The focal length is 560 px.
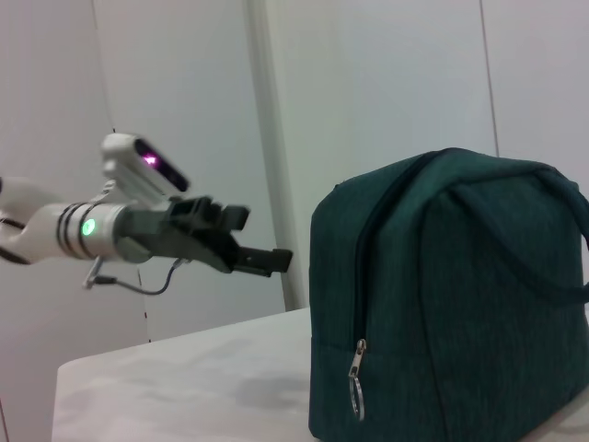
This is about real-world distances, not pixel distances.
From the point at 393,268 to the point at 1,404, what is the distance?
115.7 cm

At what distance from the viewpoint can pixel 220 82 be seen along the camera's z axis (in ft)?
4.137

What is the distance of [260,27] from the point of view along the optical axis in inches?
48.86

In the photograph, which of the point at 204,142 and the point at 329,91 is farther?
the point at 204,142

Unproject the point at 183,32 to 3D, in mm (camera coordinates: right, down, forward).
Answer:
(-260, -423, 1246)

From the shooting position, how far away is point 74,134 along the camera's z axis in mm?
1217

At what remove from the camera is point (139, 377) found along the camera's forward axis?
23.38 inches

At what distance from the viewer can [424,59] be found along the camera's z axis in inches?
30.71

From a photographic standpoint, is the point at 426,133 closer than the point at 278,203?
Yes

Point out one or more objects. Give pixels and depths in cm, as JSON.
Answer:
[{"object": "white wall", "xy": [368, 83], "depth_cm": 91.1}]

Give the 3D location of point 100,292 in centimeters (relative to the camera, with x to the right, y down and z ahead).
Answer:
(-43.5, 15.1, 122.1)

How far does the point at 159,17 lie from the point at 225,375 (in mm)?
927

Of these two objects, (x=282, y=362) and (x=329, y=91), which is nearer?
(x=282, y=362)

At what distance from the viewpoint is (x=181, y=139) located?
1.252 meters

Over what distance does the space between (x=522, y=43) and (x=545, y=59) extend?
35 mm

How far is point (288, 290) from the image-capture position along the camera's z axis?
130.5 centimetres

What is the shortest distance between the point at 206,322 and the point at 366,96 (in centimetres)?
64.7

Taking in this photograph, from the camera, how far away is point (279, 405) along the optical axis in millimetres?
498
